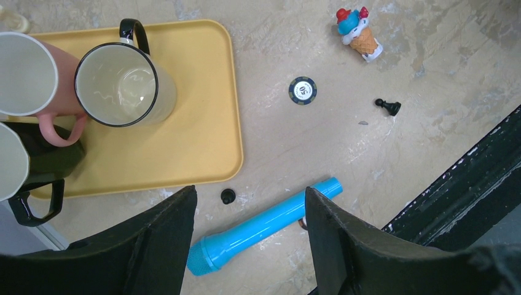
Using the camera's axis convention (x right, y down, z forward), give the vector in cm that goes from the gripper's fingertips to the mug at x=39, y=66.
[-23.2, -11.3, 13.0]
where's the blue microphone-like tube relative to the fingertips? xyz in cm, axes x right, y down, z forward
[-5.3, 10.3, 19.6]
